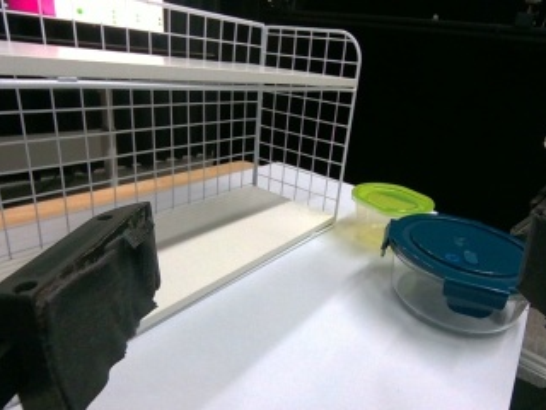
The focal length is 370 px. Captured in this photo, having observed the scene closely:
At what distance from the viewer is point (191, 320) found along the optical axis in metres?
0.319

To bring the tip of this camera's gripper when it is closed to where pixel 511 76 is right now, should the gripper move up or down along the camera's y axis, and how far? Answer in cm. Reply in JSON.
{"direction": "up", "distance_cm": 38.1}

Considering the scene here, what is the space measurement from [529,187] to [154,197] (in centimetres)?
106.6

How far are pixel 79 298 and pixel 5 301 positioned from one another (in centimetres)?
1.0

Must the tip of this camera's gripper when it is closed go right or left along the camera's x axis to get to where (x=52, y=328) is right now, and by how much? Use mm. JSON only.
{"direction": "left", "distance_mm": 53}

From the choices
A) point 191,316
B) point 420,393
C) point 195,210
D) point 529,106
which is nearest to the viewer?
point 420,393

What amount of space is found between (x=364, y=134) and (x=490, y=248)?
108.7 cm

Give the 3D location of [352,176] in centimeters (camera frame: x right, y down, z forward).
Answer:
(31.6, -11.1, 144.8)

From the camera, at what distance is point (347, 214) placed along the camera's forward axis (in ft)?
1.853

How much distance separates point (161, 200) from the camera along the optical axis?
0.527m

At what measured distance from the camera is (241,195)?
21.91 inches

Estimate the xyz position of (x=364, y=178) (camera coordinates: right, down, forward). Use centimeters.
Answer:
(35.7, -10.3, 141.9)

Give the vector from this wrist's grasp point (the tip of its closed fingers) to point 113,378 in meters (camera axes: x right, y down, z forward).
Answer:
(-0.127, 0.110, 0.147)

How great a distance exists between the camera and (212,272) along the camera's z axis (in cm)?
36.6

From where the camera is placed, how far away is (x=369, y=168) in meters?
1.390

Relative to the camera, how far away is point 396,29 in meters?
1.188

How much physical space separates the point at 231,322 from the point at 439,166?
43.31 inches

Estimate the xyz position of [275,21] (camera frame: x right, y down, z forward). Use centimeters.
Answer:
(1.3, -73.9, 149.3)

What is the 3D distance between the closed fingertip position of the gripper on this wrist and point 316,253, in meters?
0.335

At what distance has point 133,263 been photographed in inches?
3.25

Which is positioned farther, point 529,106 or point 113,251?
point 529,106

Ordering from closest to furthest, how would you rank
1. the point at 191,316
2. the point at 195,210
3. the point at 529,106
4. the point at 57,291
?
the point at 57,291 < the point at 191,316 < the point at 195,210 < the point at 529,106

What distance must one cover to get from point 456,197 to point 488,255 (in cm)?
97.2

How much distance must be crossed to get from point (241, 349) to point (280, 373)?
37 millimetres

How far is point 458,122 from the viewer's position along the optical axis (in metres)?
1.139

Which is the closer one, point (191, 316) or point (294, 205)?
point (191, 316)

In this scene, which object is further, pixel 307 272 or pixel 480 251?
pixel 307 272
